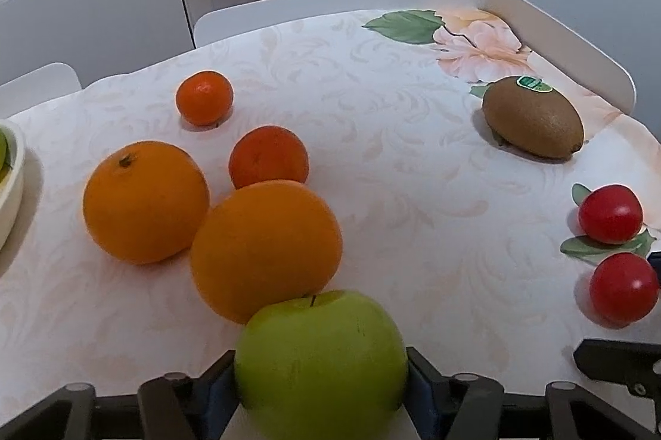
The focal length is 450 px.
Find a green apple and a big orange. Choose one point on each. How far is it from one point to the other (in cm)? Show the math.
Green apple: at (320, 377), depth ≈ 11.2 cm
Big orange: at (266, 249), depth ≈ 14.5 cm
Offset in the image plane ≈ 3.8 cm
Depth offset = 14.5 − 11.2 = 3.3 cm
Distance = √(offset in the image plane² + depth offset²) = √(3.8² + 3.3²) = 5.0 cm
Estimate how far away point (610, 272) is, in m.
0.161
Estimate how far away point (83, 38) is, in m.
0.927
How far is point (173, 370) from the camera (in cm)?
16.9
